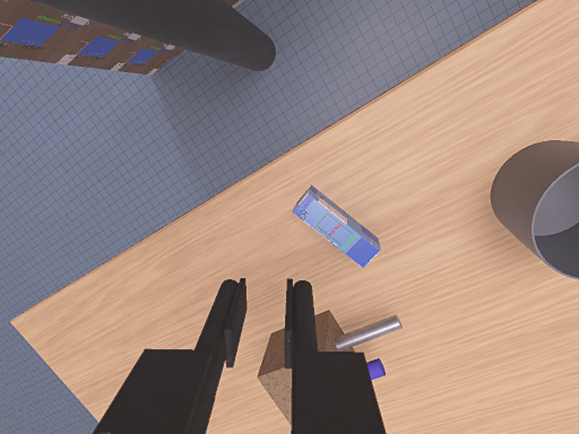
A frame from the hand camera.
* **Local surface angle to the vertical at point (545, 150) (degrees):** 2
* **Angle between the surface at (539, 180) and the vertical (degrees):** 1
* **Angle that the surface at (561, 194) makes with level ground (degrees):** 0
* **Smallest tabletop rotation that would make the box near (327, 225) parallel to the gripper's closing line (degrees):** 37
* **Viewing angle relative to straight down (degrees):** 21
